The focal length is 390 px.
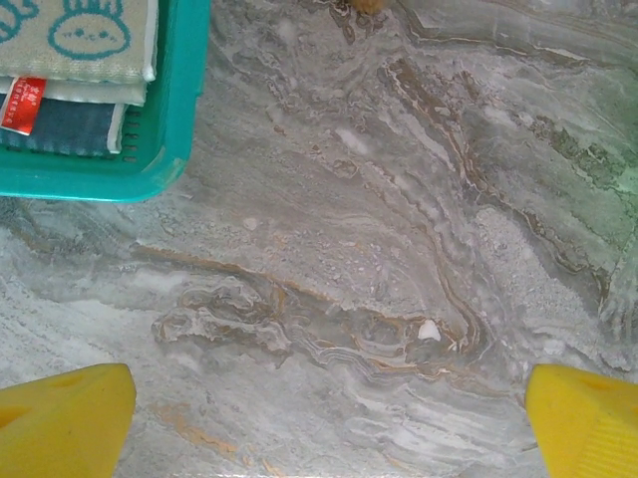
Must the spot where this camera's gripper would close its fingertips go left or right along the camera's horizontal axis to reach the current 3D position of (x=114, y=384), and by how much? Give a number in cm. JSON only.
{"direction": "left", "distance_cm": 4.9}

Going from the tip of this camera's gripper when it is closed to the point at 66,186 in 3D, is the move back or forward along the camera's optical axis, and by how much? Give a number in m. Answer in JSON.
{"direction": "forward", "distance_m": 0.096}

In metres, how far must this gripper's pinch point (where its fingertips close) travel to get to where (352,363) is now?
0.24

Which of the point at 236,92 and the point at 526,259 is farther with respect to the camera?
the point at 526,259

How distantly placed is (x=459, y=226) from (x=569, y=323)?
150 millimetres

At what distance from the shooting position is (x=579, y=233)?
391 millimetres

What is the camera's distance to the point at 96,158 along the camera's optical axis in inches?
11.25

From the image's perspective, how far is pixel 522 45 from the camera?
397 millimetres

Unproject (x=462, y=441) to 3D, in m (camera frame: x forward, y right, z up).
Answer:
(0.339, 0.121, -0.177)

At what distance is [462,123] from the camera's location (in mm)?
371

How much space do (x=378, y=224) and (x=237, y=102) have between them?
156 millimetres

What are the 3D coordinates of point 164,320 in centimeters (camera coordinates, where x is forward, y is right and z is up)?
(29.2, -11.9, -6.0)

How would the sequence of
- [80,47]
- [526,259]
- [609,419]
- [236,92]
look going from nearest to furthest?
[609,419]
[80,47]
[236,92]
[526,259]

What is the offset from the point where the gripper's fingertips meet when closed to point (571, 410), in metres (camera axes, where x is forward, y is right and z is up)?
(-0.015, 0.049, 0.000)

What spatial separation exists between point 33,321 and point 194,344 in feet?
0.36

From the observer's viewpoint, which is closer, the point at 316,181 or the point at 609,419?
the point at 609,419

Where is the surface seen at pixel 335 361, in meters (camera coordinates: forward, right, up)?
(0.320, 0.009, -0.100)

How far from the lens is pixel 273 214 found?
1.048 feet

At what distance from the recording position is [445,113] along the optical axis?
367 mm

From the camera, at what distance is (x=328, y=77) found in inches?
13.48

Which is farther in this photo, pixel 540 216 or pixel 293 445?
pixel 540 216

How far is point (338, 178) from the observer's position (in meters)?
0.34

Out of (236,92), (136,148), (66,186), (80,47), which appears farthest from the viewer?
(236,92)

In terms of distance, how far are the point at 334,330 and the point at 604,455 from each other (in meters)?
0.26

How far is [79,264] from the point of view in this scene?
281 mm

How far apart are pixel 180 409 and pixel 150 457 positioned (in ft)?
0.12

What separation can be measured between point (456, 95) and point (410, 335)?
0.753 feet
